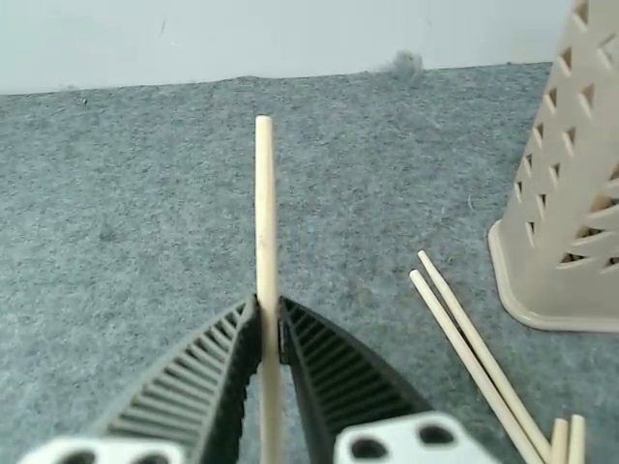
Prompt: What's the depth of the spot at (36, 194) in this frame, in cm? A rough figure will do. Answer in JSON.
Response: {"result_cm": 31}

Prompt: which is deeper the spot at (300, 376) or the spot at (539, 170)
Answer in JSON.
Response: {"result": "spot at (539, 170)"}

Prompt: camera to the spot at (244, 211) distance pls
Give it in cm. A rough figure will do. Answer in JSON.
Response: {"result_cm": 29}

